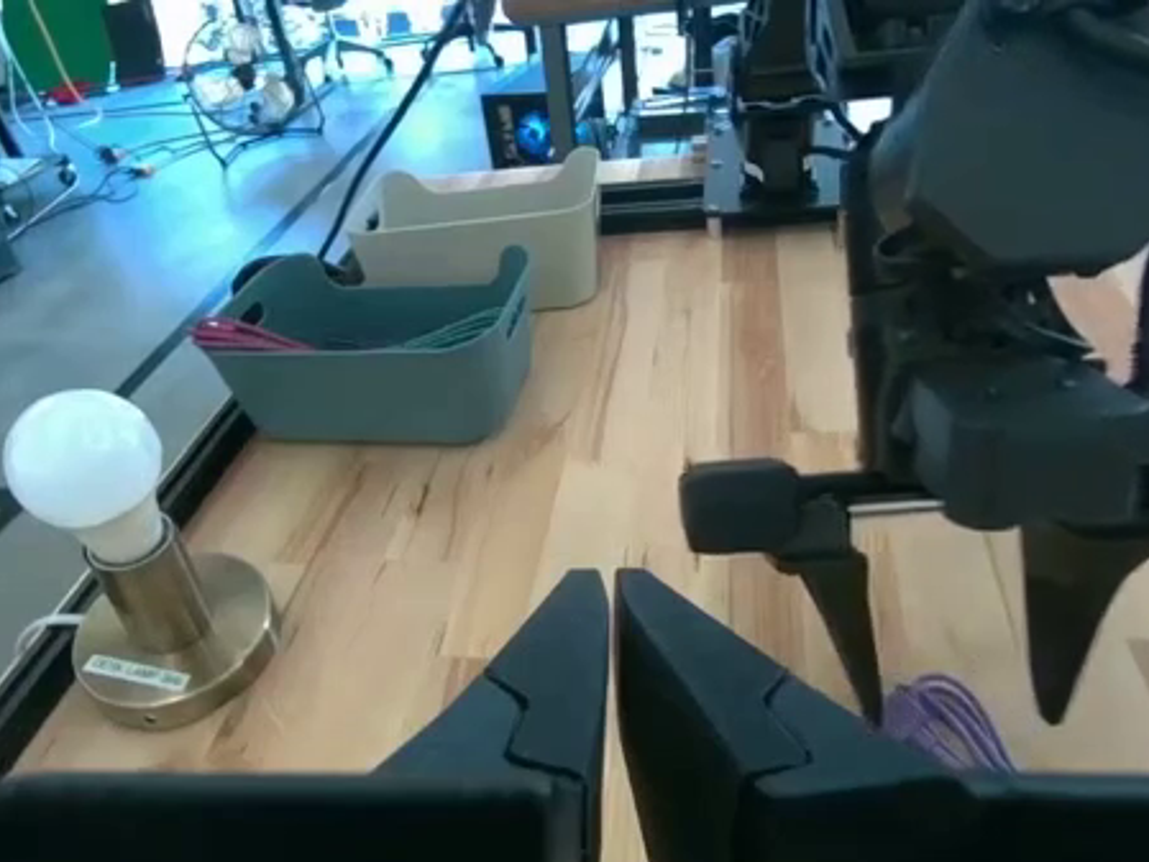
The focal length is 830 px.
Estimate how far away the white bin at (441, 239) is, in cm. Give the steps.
Real span ≈ 16.3 cm
Edges: (377, 228), (597, 228)
Span in pixels = 597 - 377 = 220 px
Distance = focal length · real span / span in pixels = 830 · 16.3 / 220 = 61.5 cm
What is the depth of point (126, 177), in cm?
404.6
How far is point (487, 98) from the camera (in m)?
2.505
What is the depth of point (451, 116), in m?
3.681
